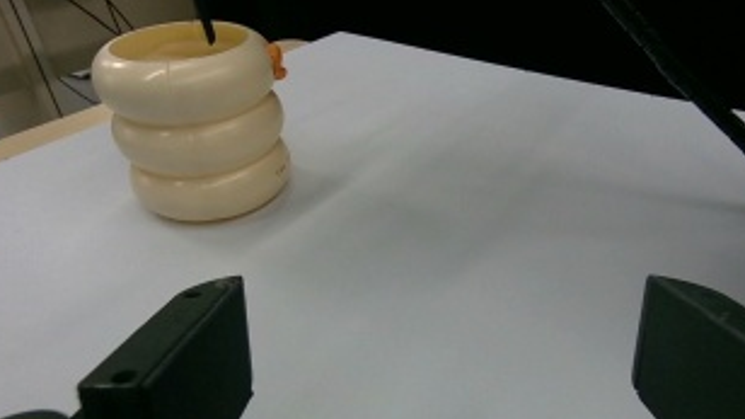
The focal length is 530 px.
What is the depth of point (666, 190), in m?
0.367
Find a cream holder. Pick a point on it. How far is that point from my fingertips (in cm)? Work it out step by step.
Where the fingertips would meet: at (446, 303), depth ≈ 11.4 cm
Cream holder: at (185, 90), depth ≈ 27.6 cm
Forward = object depth − fingertip depth = 27.6 − 11.4 = 16.2 cm
Right of the fingertips ≈ -12.4 cm
Down from the fingertips ≈ -10.2 cm
Distance = √(forward² + right² + down²) = √(16.2² + (-12.4)² + (-10.2)²) = 22.8 cm
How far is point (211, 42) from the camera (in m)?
0.325
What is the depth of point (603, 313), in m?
0.272
